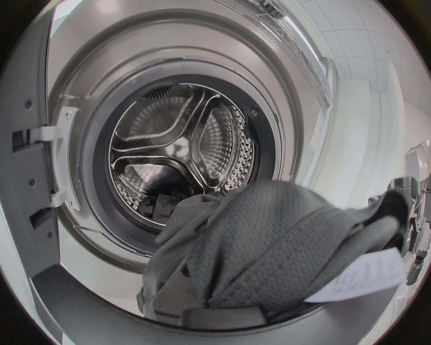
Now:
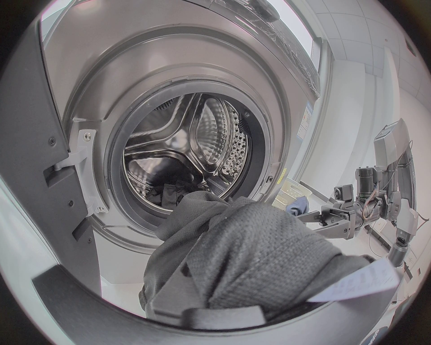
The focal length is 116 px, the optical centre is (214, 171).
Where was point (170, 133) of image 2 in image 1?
[171, 139]
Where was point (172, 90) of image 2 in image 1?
[164, 67]
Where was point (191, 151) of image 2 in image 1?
[192, 162]
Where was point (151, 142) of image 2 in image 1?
[151, 147]
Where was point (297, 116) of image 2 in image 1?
[310, 122]
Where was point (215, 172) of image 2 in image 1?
[217, 188]
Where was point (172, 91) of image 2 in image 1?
[164, 69]
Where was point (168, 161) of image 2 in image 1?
[167, 171]
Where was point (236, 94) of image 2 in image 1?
[241, 83]
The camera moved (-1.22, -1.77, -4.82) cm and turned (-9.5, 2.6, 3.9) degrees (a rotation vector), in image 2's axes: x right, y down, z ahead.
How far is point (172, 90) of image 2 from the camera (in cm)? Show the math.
Match in image 1: (164, 67)
Lens distortion: too large to triangulate
Depth ~ 11.5 cm
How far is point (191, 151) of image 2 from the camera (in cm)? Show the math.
Match in image 1: (192, 162)
Lens distortion: small
Without the rotation = (192, 162) rotated by (9.5, -2.6, -3.9) degrees = (185, 144)
Shift in y = 144 - 151 = -7 px, too small to triangulate
Depth ~ 47.3 cm
